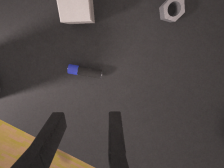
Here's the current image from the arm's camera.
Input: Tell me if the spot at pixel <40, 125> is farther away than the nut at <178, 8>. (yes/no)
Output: Yes
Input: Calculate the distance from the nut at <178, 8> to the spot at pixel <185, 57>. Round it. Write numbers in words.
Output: Seven centimetres
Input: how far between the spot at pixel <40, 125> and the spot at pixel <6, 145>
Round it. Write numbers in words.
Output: One hundred eighty-three centimetres
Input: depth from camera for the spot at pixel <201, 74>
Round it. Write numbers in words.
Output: Nineteen centimetres
